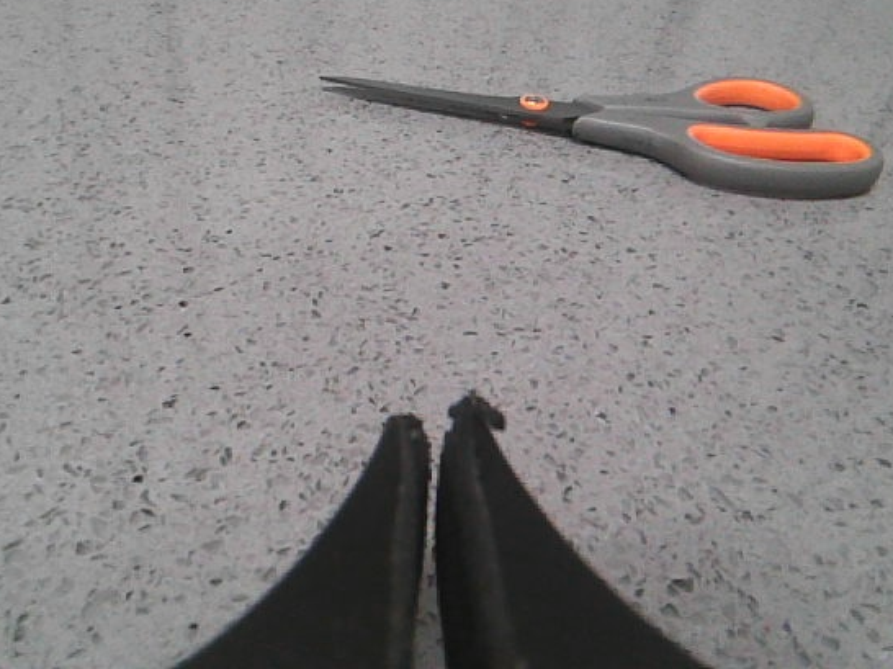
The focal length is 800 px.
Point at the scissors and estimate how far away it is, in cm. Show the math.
Location: (635, 133)
Edges: (322, 79), (880, 154)
Size in pixels = sqrt((880 - 322)**2 + (154 - 79)**2) = 563 px
True size ~ 20.0 cm
Depth = focal length * true size / size in pixels = 800 * 20.0 / 563 = 28.4 cm
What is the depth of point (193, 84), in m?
0.300
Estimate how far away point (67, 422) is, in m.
0.167
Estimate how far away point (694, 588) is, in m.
0.149
